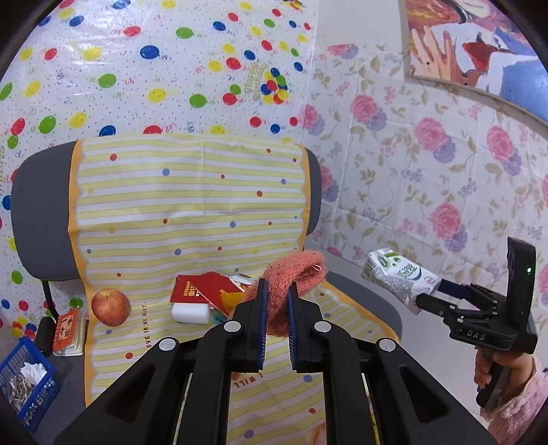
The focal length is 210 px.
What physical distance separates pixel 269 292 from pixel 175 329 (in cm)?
31.3

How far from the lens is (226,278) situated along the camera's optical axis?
43.2cm

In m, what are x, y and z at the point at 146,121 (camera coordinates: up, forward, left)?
(0.282, 0.403, 0.324)

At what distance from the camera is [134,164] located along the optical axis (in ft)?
1.036

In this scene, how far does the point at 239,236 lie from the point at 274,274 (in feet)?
1.224

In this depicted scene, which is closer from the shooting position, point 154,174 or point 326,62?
point 154,174

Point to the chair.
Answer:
(41, 212)

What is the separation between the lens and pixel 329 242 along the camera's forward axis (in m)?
0.835

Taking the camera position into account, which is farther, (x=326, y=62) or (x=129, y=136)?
(x=326, y=62)

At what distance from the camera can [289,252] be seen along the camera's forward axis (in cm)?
58.8

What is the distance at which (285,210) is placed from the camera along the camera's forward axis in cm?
54.0

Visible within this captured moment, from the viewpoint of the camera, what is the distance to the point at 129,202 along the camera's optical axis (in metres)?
0.320

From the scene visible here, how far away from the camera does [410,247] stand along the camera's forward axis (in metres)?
0.597

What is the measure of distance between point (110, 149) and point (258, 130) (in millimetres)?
495

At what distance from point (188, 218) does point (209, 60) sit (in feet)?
1.535

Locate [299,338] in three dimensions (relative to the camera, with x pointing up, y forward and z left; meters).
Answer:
(-0.040, 0.072, -0.009)

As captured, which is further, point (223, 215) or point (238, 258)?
point (238, 258)

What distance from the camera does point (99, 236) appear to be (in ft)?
0.958
